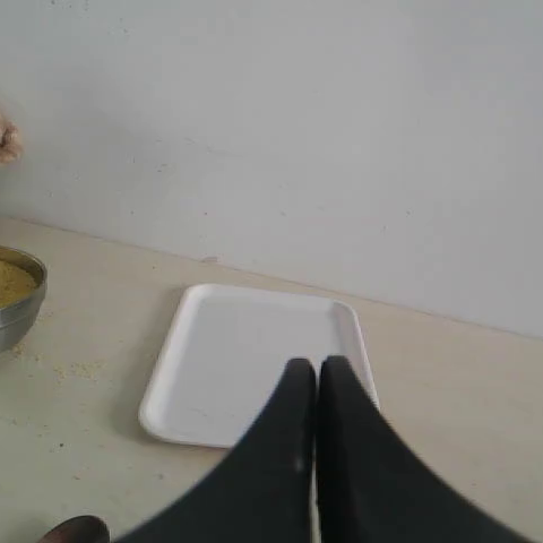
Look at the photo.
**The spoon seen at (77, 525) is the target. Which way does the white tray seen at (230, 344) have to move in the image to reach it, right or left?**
left

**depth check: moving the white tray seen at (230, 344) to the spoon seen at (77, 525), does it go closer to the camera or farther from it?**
closer

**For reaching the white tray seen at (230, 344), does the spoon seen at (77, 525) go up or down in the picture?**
up

